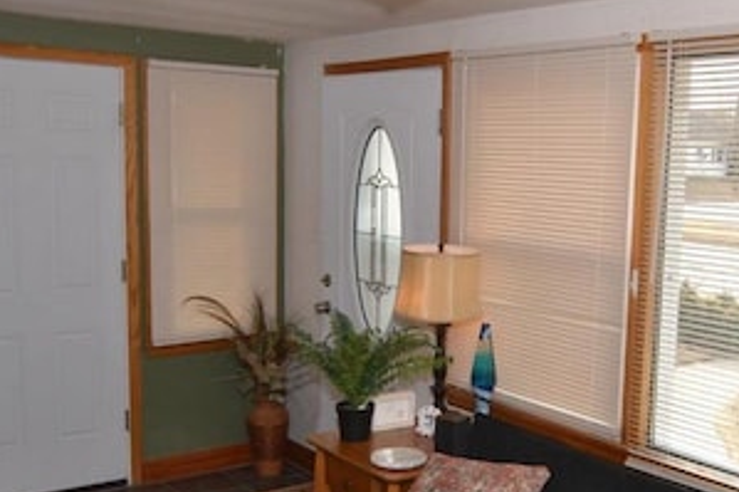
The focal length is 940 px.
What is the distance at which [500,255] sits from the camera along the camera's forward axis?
382 centimetres

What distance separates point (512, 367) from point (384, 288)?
1.11 meters

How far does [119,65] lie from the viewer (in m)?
4.89

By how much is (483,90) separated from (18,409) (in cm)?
272

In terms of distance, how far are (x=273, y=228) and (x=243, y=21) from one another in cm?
134

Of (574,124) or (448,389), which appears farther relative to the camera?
(448,389)

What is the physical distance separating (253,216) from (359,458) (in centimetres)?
223

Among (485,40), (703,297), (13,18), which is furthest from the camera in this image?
(13,18)

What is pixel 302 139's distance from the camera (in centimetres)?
522

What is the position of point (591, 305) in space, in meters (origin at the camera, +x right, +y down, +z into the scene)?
(0.82, 0.22, 3.39)

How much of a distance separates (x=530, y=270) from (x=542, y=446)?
35.7 inches

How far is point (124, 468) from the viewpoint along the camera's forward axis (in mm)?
5110

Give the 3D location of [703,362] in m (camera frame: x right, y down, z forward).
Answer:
(1.11, 0.39, 3.02)

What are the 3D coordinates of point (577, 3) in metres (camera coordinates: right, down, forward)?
(0.77, -0.89, 3.43)

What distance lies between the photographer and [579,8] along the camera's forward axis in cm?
342

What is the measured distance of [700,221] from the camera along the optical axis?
9.87ft

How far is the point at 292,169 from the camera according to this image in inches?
210

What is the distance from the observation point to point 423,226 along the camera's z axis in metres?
4.32

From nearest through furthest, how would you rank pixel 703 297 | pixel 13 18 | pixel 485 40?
1. pixel 703 297
2. pixel 485 40
3. pixel 13 18

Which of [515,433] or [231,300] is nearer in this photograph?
[515,433]

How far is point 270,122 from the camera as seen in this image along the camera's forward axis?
534 centimetres

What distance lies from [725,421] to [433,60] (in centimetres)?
204

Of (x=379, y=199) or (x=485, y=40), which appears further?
(x=379, y=199)
